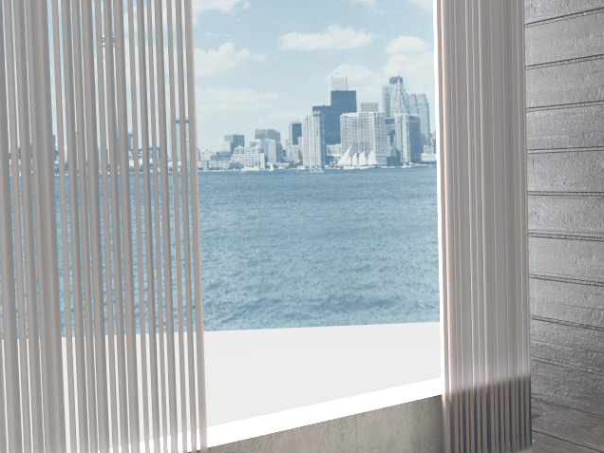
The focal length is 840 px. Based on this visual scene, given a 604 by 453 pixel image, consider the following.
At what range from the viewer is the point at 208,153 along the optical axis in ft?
103

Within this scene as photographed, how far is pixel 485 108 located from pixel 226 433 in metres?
1.46

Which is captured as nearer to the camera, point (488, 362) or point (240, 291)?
point (488, 362)

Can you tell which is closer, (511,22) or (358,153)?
(511,22)

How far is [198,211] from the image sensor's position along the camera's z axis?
2481 mm

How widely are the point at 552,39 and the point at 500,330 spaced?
118 centimetres

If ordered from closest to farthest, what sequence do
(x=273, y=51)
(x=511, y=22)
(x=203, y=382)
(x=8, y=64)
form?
(x=8, y=64) → (x=203, y=382) → (x=511, y=22) → (x=273, y=51)

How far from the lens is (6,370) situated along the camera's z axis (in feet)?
7.24

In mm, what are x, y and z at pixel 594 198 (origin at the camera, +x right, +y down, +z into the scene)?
(816, -79, 2316)

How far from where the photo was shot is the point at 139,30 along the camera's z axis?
2347 millimetres

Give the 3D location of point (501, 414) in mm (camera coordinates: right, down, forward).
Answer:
(751, 705, 3147)

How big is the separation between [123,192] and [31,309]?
391mm

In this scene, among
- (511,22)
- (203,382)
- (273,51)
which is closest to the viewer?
(203,382)

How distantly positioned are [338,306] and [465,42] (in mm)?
29314

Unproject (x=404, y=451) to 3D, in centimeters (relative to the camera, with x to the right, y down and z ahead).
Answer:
(36, 80, 301)

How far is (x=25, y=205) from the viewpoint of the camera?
2209mm

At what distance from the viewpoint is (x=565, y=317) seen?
2.43 m

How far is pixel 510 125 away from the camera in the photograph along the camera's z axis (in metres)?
3.12

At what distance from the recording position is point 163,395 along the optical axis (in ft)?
7.98

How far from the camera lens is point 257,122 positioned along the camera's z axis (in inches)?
1239

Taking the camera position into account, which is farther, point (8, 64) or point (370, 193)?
point (370, 193)

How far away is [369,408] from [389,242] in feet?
95.7

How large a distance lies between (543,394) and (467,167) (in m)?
0.88
